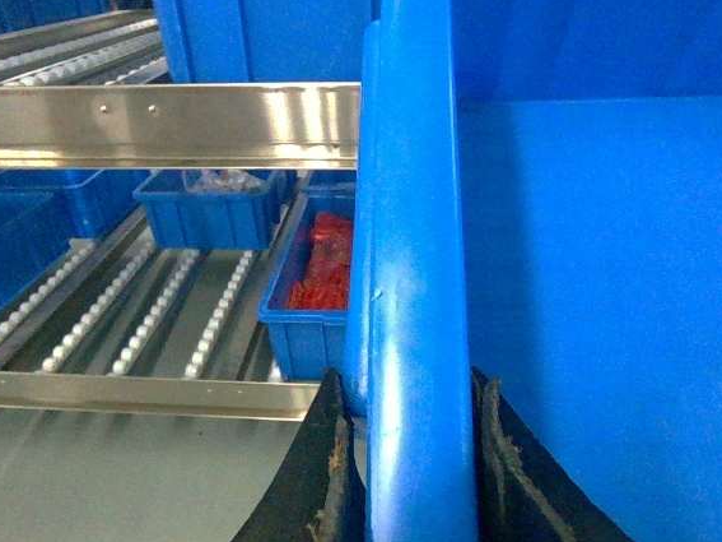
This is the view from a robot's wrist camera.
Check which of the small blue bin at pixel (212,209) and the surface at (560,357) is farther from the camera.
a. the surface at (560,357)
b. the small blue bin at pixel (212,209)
b

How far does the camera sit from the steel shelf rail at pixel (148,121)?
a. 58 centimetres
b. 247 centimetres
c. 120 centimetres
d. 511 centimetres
a

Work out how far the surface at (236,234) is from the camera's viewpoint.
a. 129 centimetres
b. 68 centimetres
a

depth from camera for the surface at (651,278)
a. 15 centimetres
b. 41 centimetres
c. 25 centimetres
c

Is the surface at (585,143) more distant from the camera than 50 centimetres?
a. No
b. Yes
a

